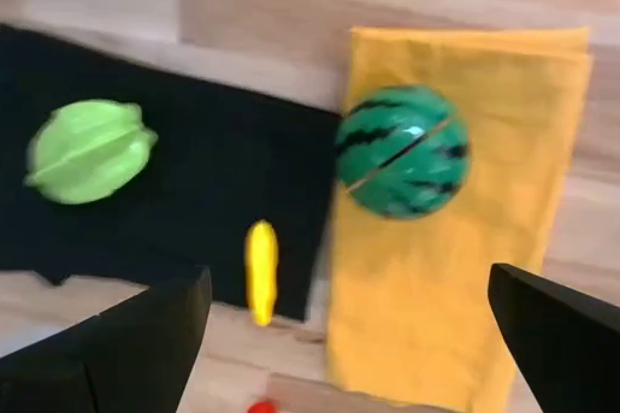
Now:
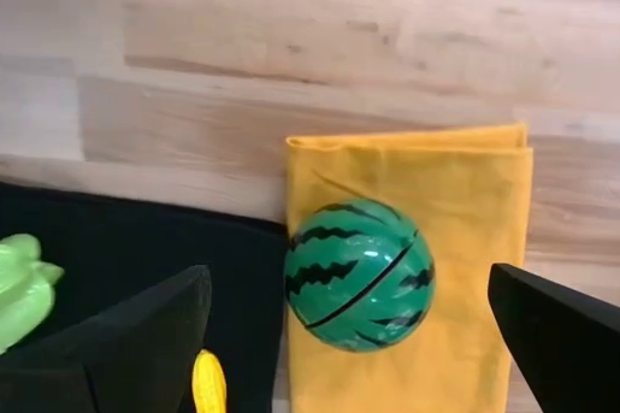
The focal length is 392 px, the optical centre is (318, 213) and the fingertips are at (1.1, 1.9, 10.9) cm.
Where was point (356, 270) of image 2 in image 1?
[394, 135]
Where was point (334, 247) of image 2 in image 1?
[377, 116]
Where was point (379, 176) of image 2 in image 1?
[432, 71]
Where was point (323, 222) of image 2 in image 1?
[372, 97]
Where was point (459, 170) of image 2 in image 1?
[511, 71]
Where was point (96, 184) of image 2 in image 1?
[185, 65]
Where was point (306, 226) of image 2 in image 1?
[357, 103]
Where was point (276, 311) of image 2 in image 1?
[324, 194]
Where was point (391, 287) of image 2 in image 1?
[425, 153]
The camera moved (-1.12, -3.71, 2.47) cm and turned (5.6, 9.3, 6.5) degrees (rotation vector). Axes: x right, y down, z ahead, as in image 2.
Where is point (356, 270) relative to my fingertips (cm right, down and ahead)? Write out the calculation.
Same point in image 1: (394, 135)
Lens distortion: small
Without the rotation = (394, 135) rotated by (-5.6, -9.3, -6.5) degrees = (322, 171)
Shift in y = 171 - 270 = -99 px
Pixels from centre = 171 - 213 = -42 px
Depth = (focal length × move down - pixels from centre × move ahead) / shift = (392 × (-3.71) - (-42) × 2.47) / (-99) = (-1454.32 - (-103.74)) / (-99) = -1350.58 / (-99) = 13.6 cm
Right of the camera = (x - centre x) × depth / focal length = (356 - 318) × 13.6 / 392 = 1.3 cm
Down from the camera = (y - centre y) × depth / focal length = (270 - 213) × 13.6 / 392 = 2.0 cm
From the fingertips = (right, down, depth) - fingertips = (1.3, 2.0, 13.6) - (1.1, 1.9, 10.9) = (0.2, 0.1, 2.7) cm
Between the fingers? no
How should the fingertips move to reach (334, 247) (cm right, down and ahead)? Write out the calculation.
Same point in image 1: (377, 116)
Lens distortion: small
Without the rotation = (377, 116) rotated by (-5.6, -9.3, -6.5) degrees = (304, 154)
Shift in y = 154 - 247 = -93 px
Pixels from centre = 154 - 213 = -59 px
Depth = (focal length × move down - pixels from centre × move ahead) / shift = (392 × (-3.71) - (-59) × 2.47) / (-93) = (-1454.32 - (-145.73)) / (-93) = -1308.59 / (-93) = 14.1 cm
Right of the camera = (x - centre x) × depth / focal length = (334 - 318) × 14.1 / 392 = 0.6 cm
Down from the camera = (y - centre y) × depth / focal length = (247 - 213) × 14.1 / 392 = 1.2 cm
From the fingertips = (right, down, depth) - fingertips = (0.6, 1.2, 14.1) - (1.1, 1.9, 10.9) = (-0.5, -0.7, 3.2) cm
Between the fingers? no
